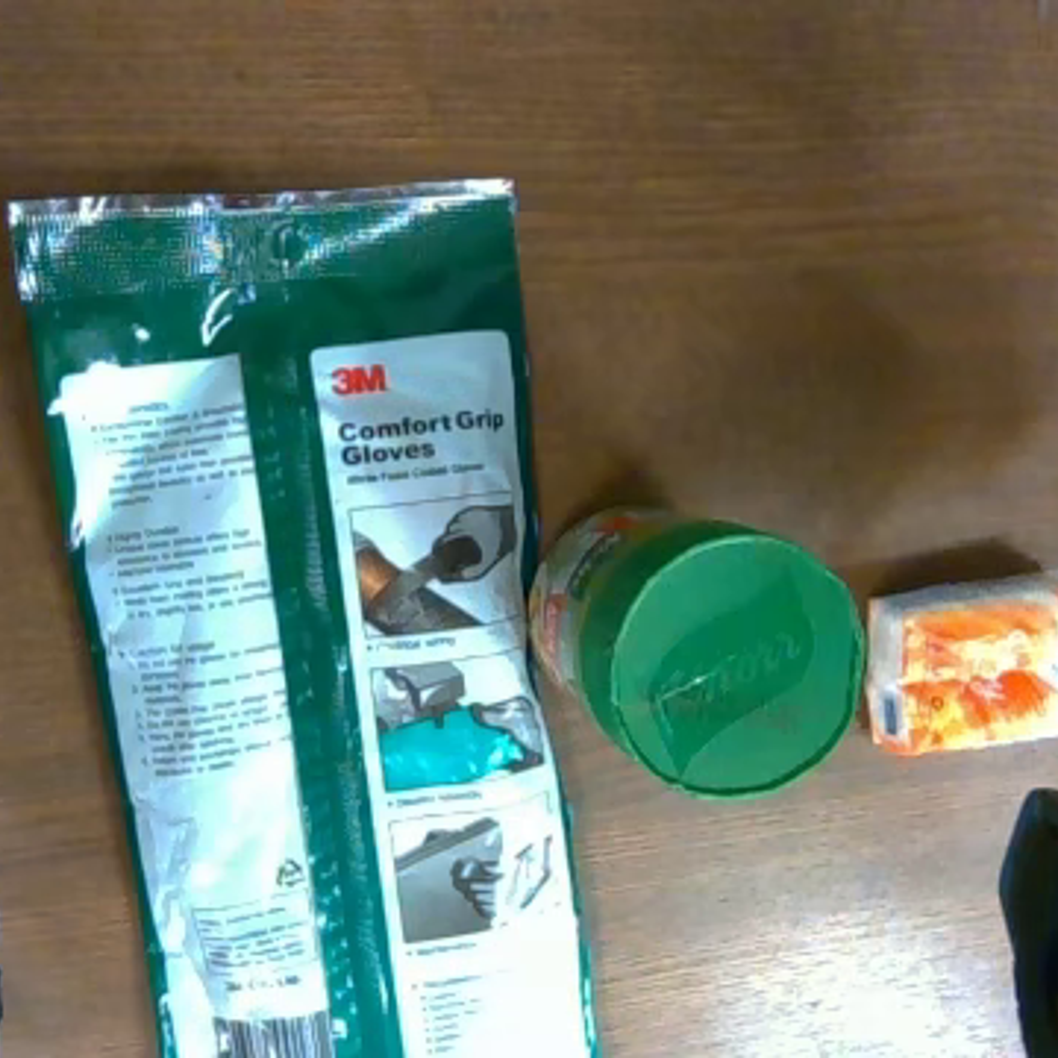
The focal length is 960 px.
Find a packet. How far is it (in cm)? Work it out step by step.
Position in the image: (280, 333)
Edges: (93, 648), (523, 606)
Size in the image = √((523 - 93)² + (648 - 606)²) = 432 px
Real size ≈ 12.5 cm
Distance from the camera = focal length · real size / size in the image = 960 · 12.5 / 432 = 27.8 cm
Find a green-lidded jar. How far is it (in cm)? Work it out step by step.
Position in the image: (697, 633)
Edges: (618, 741), (779, 539)
Size in the image = √((779 - 618)² + (741 - 539)²) = 258 px
Real size ≈ 6.1 cm
Distance from the camera = focal length · real size / size in the image = 960 · 6.1 / 258 = 22.7 cm
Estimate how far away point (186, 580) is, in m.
0.271
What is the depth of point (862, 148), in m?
0.309
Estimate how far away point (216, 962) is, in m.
0.284
